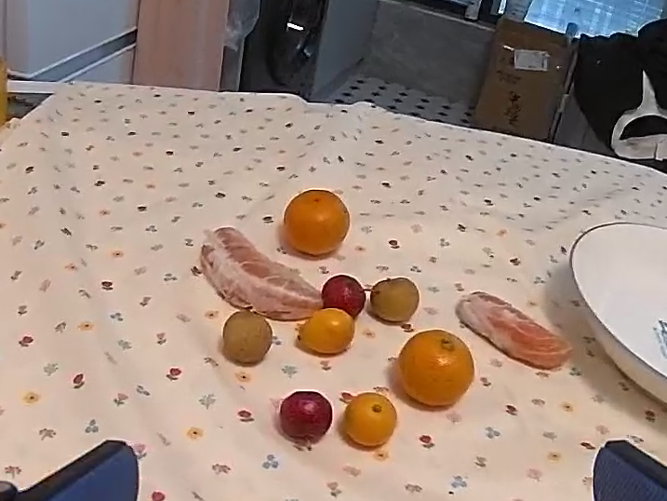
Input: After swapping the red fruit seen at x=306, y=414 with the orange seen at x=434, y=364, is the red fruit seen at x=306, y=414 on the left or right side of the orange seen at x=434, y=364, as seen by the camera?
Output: right
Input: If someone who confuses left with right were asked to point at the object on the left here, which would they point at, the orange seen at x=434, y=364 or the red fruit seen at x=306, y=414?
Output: the orange
